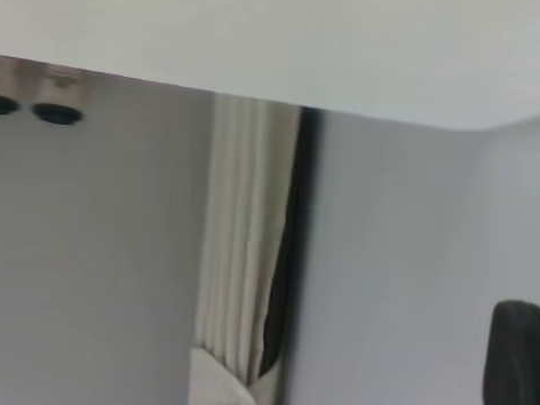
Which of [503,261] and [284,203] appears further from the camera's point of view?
[284,203]

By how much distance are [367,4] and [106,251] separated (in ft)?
4.014

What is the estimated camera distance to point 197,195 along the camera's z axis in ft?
5.096

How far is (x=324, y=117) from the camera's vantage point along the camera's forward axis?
1.110m

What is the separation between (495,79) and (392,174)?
14.25 inches

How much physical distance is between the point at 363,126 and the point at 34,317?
871 millimetres

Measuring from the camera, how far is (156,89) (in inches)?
59.71

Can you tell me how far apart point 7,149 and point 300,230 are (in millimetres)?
652

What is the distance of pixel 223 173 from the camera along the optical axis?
120.5 centimetres

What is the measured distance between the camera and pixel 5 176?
143.5 cm

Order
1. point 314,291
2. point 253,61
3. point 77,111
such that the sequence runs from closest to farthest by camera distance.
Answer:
1. point 253,61
2. point 314,291
3. point 77,111

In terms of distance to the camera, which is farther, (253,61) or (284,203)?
(284,203)

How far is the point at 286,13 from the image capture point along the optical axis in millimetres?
389

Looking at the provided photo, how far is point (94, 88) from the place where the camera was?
1485 mm

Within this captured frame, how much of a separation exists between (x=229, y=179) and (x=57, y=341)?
58.2 centimetres

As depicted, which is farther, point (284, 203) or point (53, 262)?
point (53, 262)

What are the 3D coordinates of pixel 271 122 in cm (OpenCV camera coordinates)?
(0.3, -12.6, 110.4)

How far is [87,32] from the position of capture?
45.8cm

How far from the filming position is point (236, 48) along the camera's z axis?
1.507 ft

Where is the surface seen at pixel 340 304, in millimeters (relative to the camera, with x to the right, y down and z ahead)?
(97, 141, 961)

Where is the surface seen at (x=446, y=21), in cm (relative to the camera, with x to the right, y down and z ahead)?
(9.6, -9.8, 37.7)

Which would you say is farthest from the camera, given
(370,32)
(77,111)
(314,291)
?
(77,111)

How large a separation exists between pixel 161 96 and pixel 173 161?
0.143 m
